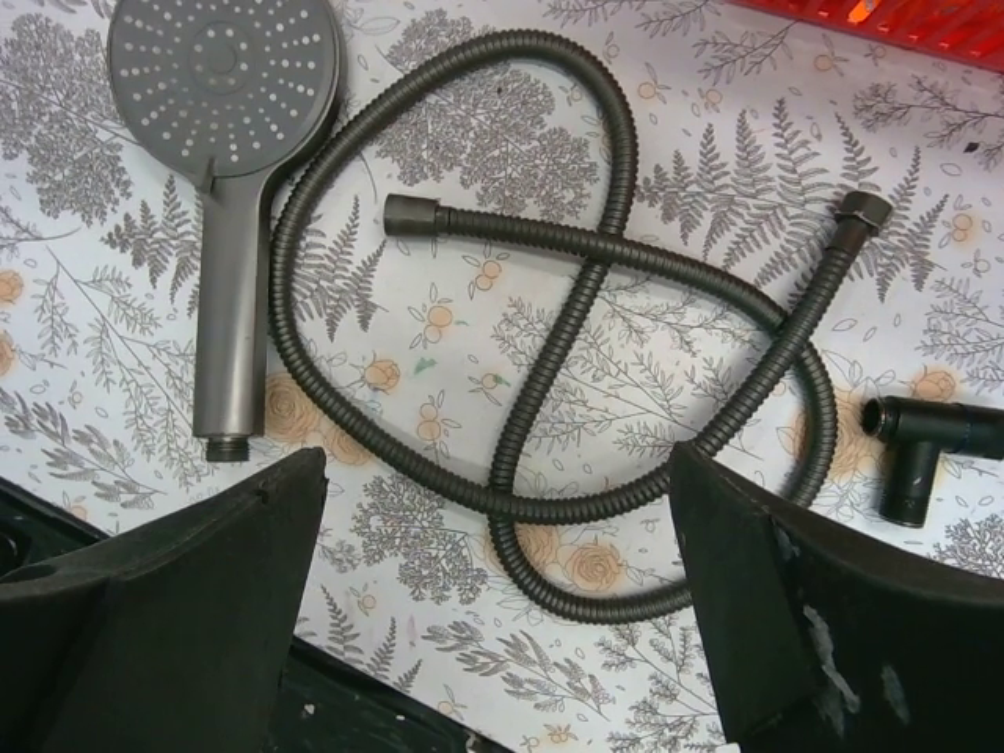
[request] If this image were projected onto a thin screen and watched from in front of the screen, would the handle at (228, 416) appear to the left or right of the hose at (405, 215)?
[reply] left
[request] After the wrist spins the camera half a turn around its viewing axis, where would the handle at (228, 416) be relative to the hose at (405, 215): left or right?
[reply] right
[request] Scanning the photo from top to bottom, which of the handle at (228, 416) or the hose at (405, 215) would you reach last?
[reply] the handle
